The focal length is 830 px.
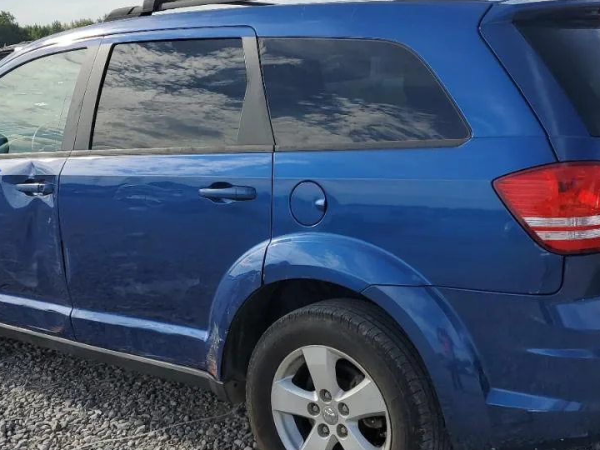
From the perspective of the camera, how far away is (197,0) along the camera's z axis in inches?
146

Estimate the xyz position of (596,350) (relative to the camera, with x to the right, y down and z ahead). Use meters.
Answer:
(0.88, 0.37, 2.49)

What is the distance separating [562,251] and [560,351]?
0.99 ft

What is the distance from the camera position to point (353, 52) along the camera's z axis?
2927mm

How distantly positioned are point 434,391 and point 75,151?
1923mm

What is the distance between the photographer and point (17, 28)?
158ft

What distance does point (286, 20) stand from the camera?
314 cm

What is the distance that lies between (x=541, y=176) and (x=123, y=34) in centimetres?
203

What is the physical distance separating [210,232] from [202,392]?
1316 millimetres

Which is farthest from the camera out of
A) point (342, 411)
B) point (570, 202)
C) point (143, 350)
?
point (143, 350)

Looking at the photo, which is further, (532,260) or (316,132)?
(316,132)

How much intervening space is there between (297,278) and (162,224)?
660mm

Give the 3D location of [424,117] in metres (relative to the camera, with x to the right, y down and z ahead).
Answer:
(0.41, -0.35, 2.74)

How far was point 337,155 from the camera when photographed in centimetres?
287

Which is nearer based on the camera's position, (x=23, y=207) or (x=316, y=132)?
(x=316, y=132)

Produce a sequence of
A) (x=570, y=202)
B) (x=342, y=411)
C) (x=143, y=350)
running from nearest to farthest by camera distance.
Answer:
(x=570, y=202) → (x=342, y=411) → (x=143, y=350)

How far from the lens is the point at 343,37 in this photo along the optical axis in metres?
2.95

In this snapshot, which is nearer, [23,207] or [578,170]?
[578,170]

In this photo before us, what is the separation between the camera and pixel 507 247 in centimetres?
250

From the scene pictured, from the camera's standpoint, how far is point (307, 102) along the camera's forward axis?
9.94 ft

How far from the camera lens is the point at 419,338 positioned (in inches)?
105

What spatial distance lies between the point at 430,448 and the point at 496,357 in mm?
399

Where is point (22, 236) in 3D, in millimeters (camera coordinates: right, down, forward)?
(-1297, 53, 3867)
